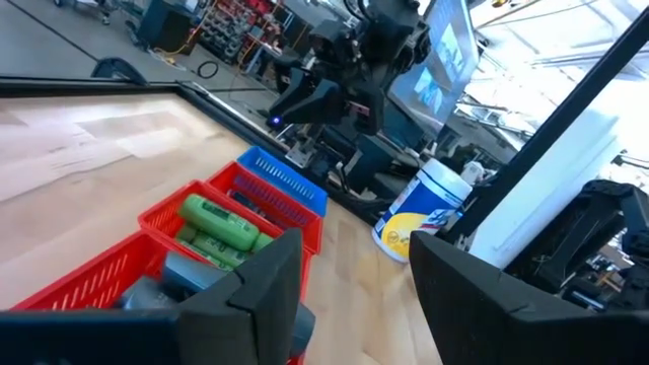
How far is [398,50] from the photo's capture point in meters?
0.415

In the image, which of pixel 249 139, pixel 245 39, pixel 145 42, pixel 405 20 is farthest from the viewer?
pixel 245 39

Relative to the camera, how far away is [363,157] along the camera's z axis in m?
1.101

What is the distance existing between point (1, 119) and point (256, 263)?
0.401 m

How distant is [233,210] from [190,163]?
0.185m

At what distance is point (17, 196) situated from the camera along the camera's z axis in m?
0.257

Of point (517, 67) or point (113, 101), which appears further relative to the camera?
point (517, 67)

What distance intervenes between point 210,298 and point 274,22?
184.69 inches

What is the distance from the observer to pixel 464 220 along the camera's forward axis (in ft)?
2.525

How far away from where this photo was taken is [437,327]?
86 mm

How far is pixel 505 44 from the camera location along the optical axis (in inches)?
168.76

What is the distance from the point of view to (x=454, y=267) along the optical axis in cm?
7.7

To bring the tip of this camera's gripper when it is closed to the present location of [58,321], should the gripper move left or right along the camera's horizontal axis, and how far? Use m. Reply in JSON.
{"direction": "left", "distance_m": 0.039}

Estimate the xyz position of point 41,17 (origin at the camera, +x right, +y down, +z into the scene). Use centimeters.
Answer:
(-219.1, -128.8, 249.2)

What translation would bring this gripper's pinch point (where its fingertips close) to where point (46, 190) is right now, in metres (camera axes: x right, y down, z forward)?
(-0.253, -0.015, 0.171)

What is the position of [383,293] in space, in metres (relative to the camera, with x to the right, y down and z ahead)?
(0.088, 0.167, 0.508)

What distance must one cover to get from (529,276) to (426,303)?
2.574ft

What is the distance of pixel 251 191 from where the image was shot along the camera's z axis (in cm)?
46.9

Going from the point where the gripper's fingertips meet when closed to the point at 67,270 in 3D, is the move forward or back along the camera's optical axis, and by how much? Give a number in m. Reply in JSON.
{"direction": "forward", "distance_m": 0.123}

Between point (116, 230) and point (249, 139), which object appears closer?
point (116, 230)

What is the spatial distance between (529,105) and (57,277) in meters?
5.152

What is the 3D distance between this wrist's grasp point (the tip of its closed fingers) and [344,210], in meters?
0.626

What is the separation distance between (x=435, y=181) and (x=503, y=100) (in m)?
4.536

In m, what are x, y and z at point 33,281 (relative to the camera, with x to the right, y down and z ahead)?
(-0.193, 0.063, 0.214)

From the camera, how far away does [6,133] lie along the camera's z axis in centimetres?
31.0

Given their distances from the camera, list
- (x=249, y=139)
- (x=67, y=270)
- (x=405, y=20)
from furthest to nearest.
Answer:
1. (x=249, y=139)
2. (x=405, y=20)
3. (x=67, y=270)

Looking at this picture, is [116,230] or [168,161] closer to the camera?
[116,230]
